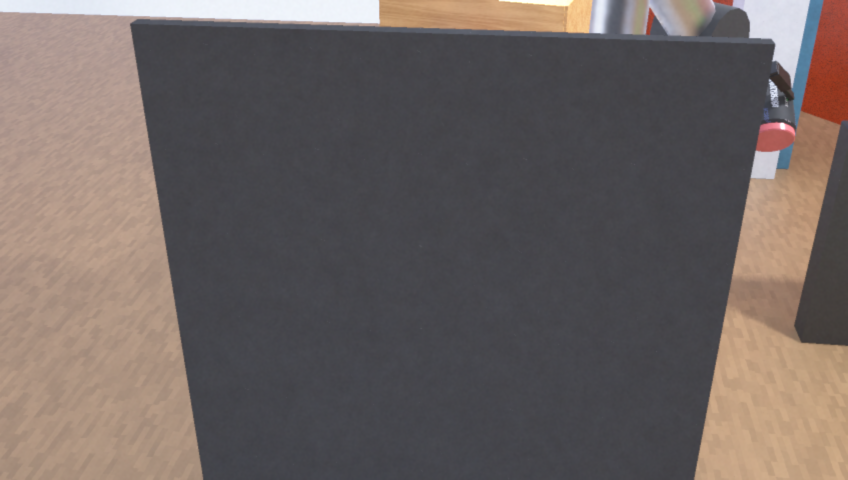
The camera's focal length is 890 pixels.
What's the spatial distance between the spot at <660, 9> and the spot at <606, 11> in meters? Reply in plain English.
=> Somewhere around 0.14 meters.
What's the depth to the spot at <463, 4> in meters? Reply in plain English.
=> Estimated at 1.84 meters.
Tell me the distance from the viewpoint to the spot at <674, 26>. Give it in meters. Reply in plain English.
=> Approximately 1.35 meters.
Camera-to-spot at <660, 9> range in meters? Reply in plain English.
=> Maybe 1.32 meters.
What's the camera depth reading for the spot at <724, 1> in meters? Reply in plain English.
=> It's roughly 4.76 meters from the lens.
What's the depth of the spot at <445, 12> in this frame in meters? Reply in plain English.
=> It's 1.86 meters away.
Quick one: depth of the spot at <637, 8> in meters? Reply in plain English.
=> Somewhere near 1.23 meters.
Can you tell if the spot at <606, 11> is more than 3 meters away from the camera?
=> Nope
